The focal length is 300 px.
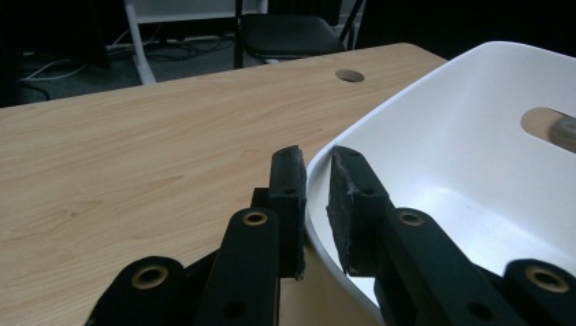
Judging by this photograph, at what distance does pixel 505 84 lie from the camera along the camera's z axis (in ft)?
0.805

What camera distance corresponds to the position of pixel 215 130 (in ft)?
1.144

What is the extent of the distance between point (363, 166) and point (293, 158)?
25 mm

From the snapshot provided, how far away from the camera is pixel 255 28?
44.06 inches

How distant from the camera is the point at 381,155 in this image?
20.2 cm

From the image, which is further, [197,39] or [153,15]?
[197,39]

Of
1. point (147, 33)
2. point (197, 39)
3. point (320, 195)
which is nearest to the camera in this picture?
point (320, 195)

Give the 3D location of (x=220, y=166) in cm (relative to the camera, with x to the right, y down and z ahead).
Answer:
(-6.9, 0.4, 30.5)

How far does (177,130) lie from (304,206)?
29.4 cm

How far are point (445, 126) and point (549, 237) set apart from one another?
12.8 cm

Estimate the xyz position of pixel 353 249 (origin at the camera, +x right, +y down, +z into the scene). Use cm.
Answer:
(1.8, 2.4, 8.2)

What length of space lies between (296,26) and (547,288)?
4.110 feet

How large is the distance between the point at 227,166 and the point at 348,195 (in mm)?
238

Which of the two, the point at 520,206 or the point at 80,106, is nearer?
the point at 520,206

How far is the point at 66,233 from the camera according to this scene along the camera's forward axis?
232 millimetres

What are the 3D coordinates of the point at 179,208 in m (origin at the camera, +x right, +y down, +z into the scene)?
(-0.095, 0.040, 0.259)

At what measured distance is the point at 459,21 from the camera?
1.063 metres

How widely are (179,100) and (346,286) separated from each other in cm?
36.7

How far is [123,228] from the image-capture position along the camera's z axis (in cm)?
24.0

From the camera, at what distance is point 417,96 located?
0.204 metres

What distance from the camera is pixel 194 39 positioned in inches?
81.39

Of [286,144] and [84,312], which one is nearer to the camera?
[84,312]

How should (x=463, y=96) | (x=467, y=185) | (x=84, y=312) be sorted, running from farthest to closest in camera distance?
(x=467, y=185) > (x=463, y=96) > (x=84, y=312)
